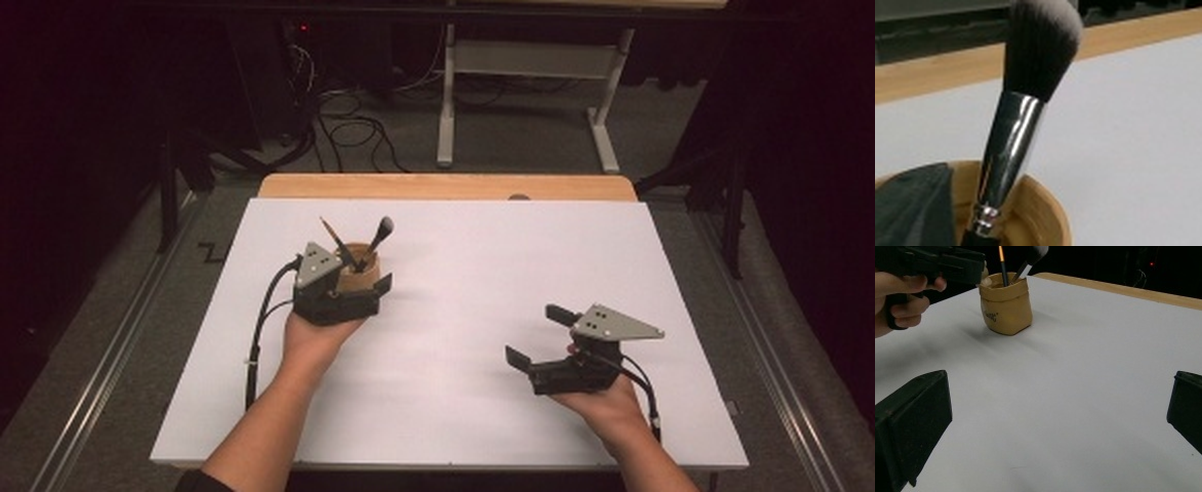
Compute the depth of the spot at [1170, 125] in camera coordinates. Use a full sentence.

The range from the camera to the spot at [1170, 125] is 319mm.

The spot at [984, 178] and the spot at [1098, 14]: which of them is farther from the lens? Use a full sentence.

In this photo, of the spot at [984, 178] and the spot at [1098, 14], the more distant one is the spot at [1098, 14].

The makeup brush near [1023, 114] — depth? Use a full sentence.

The estimated depth of the makeup brush near [1023, 114] from the camera is 149mm.

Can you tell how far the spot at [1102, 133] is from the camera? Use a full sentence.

The estimated depth of the spot at [1102, 133] from the camera is 310mm.

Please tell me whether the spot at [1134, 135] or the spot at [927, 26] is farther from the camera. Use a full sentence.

Ranking the spot at [1134, 135] and the spot at [927, 26] by depth, the farther comes out as the spot at [927, 26].

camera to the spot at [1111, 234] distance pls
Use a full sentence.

The depth of the spot at [1111, 234] is 234mm.

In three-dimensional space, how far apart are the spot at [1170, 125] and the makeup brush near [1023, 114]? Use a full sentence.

The real-world distance between the spot at [1170, 125] and the makeup brush near [1023, 114] is approximately 196mm.

